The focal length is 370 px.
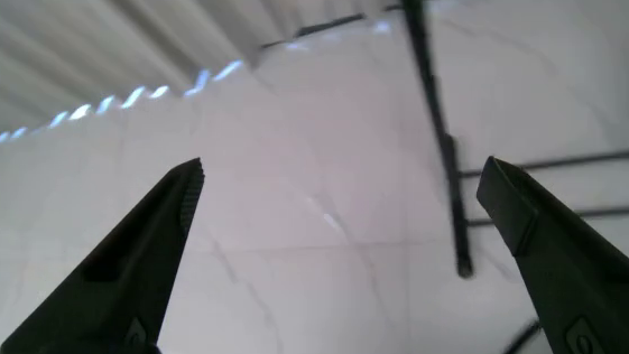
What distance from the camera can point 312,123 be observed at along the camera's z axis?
1.328 m

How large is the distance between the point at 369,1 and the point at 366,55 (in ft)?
0.618

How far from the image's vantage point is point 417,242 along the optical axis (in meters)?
1.019

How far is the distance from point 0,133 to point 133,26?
1456mm

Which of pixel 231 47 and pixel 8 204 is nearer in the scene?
pixel 231 47

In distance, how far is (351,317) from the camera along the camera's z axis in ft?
3.279

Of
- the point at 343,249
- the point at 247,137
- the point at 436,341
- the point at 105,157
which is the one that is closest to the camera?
the point at 436,341

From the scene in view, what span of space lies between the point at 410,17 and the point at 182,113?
1.372m

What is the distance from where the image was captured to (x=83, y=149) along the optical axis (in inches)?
71.11

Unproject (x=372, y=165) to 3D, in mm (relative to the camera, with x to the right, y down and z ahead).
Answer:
(186, -36, 1168)

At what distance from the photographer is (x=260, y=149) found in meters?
1.371

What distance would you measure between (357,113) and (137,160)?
101.2cm

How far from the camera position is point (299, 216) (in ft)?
3.900

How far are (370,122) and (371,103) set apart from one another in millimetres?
78

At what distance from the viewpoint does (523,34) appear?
1.153 metres

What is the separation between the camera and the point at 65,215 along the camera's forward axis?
1.655 meters

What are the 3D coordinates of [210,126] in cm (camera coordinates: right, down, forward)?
(-43.9, -21.3, 152.9)

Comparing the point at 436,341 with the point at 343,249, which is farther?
the point at 343,249

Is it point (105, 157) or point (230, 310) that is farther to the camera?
point (105, 157)

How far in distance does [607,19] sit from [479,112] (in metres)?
0.451

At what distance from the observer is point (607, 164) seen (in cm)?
91.8

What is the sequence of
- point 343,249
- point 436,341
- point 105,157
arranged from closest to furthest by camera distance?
point 436,341 < point 343,249 < point 105,157

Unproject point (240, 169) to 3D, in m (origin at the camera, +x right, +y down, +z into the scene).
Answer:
(-0.278, -0.026, 1.367)
